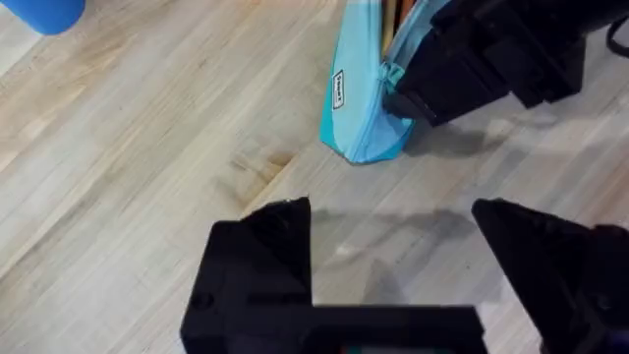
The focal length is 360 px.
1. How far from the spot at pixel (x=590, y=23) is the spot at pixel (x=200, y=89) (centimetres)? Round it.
33 cm
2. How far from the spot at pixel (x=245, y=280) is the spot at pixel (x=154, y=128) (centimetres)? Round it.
30 cm
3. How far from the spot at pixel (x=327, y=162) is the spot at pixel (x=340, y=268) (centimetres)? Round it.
10 cm
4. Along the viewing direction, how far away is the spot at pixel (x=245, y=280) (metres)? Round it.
0.12 m
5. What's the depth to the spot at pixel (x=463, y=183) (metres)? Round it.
0.33 m
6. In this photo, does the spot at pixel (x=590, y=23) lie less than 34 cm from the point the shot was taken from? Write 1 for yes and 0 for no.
1
